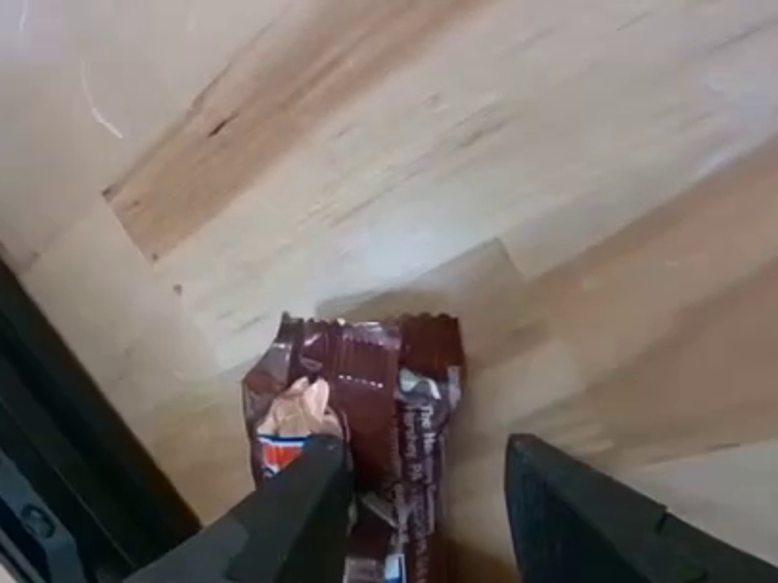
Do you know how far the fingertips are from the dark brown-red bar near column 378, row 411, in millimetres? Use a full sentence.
From the end effector fingertips to the dark brown-red bar near column 378, row 411 it is 16 mm.
